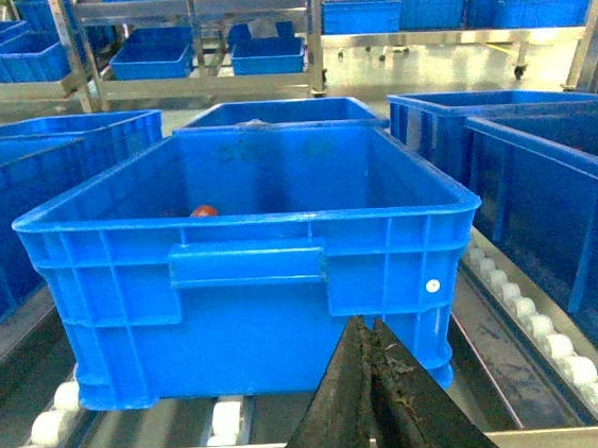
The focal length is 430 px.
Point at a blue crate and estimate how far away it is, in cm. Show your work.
Position in the image: (180, 305)
Edge pixels: (46, 278), (465, 243)
Span in pixels = sqrt((465 - 46)^2 + (278 - 243)^2) = 420 px
Physical span: about 28.7 cm
Depth = focal length * physical span / span in pixels = 430 * 28.7 / 420 = 29.4 cm
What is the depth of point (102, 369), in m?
0.322
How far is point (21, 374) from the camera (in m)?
0.423
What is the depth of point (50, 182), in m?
0.593
